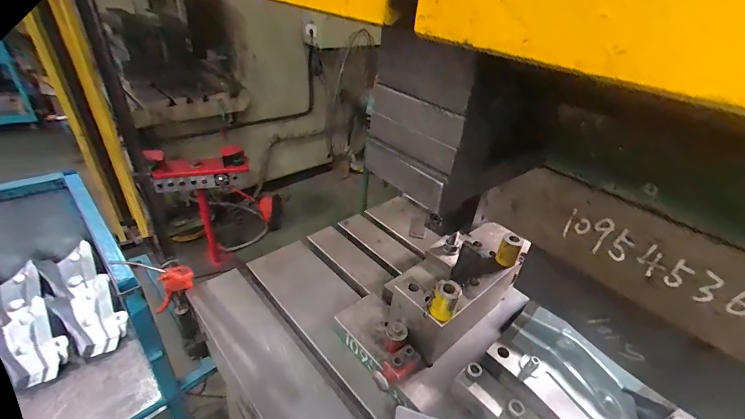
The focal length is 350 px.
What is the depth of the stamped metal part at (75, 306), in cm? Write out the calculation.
Edge pixels: (65, 256), (112, 351)
Physical size ≈ 30.8 cm
Size in pixels = √((112 - 65)² + (351 - 256)²) = 106 px
Distance = focal length × physical size / size in pixels = 350 × 30.8 / 106 = 101.7 cm
